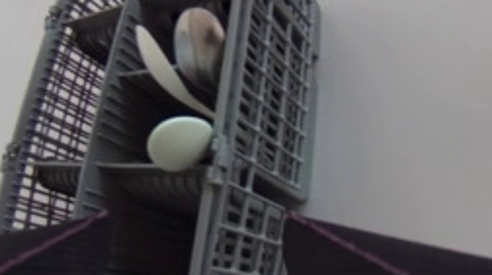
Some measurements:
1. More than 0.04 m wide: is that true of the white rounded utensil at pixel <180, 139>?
nope
